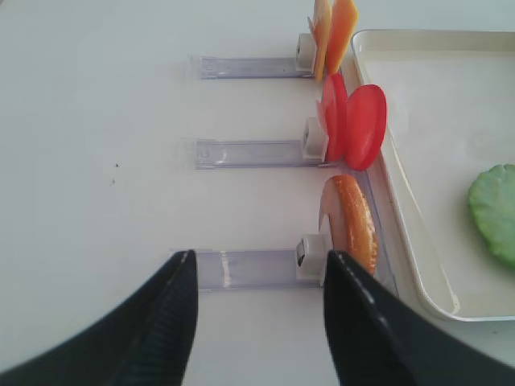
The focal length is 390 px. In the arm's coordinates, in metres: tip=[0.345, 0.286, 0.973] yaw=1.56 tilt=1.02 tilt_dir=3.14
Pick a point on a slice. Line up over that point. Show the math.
Slice: pixel (492, 192)
Where the gripper would land: (261, 383)
Error right in the picture ≈ 0.209 m
Error up in the picture ≈ 0.149 m
Picture right, in the arm's axes = (cos(yaw), sin(yaw)) = (cos(1.56), sin(1.56)) = (0.011, 1.000)
Picture up, in the arm's axes = (-sin(yaw), cos(yaw)) = (-1.000, 0.011)
Move = error right × picture right + error up × picture up = 0.209 × (0.011, 1.000) + 0.149 × (-1.000, 0.011) = (-0.147, 0.211) m
Target = tip + move = (0.345, 0.286) + (-0.147, 0.211) = (0.198, 0.497) m
Length of the move = √((-0.147)² + 0.211²) = 0.257 m
Already lined up (within 0.02 m)? 0.257 ≥ 0.02, so no
